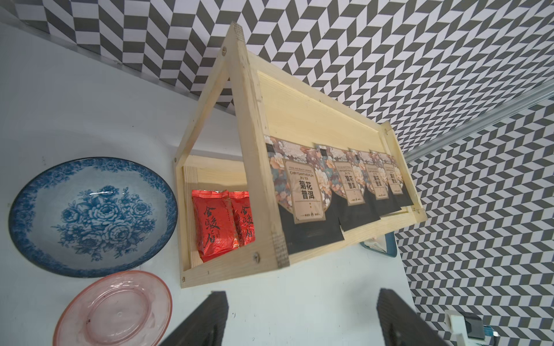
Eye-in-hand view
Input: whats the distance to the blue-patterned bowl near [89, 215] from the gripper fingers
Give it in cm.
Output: 27.1 cm
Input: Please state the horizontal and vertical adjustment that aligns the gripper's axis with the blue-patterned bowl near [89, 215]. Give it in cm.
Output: left by 23.7 cm, then down by 4.2 cm
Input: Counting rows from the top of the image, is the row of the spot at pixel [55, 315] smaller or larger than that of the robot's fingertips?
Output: larger
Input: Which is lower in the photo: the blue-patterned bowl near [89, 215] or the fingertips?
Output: the fingertips
